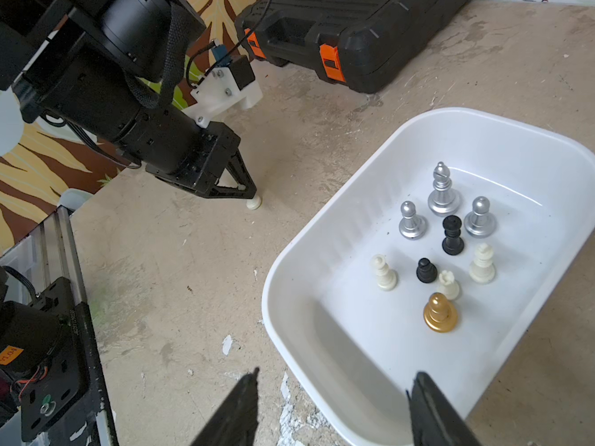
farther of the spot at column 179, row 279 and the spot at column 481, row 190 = spot at column 179, row 279
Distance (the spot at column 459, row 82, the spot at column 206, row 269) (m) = 0.387
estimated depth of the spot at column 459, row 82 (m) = 0.364
